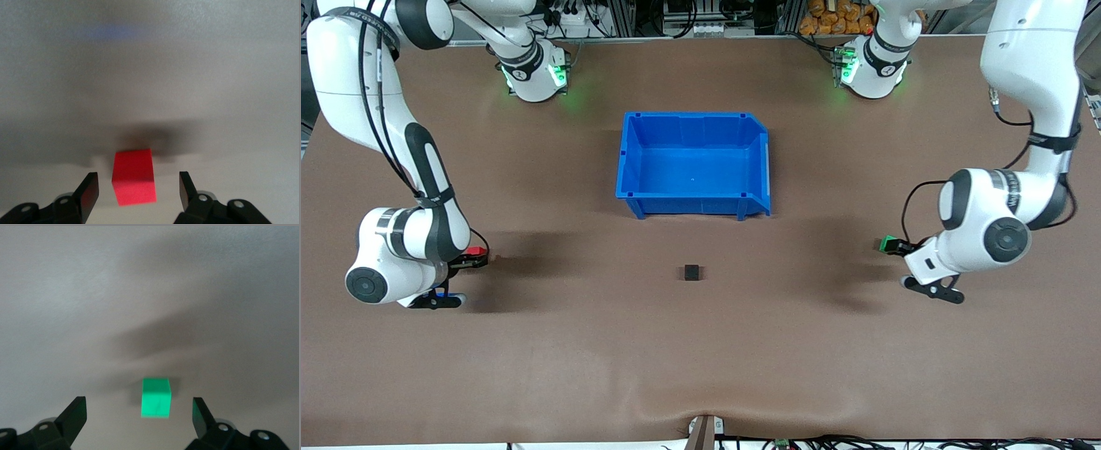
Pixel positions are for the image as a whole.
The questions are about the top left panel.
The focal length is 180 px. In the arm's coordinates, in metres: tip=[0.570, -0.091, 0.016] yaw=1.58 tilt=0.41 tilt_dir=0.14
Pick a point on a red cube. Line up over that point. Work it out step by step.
Red cube: pixel (134, 177)
Going straight down, the gripper lands at: (138, 178)
Gap right in the image ≈ -0.003 m
Gap up in the image ≈ 0.016 m
Image right, in the arm's axes = (cos(yaw), sin(yaw)) = (cos(1.58), sin(1.58)) = (-0.009, 1.000)
Image up, in the arm's axes = (-sin(yaw), cos(yaw)) = (-1.000, -0.009)
Move = gap right × image right + gap up × image up = -0.003 × (-0.009, 1.000) + 0.016 × (-1.000, -0.009) = (-0.016, -0.003) m
New position = tip + move = (0.570, -0.091) + (-0.016, -0.003) = (0.554, -0.094) m
Distance to move = √((-0.016)² + (-0.003)²) = 0.016 m
Lined up before the move (within 0.02 m)? 0.016 < 0.02, so yes
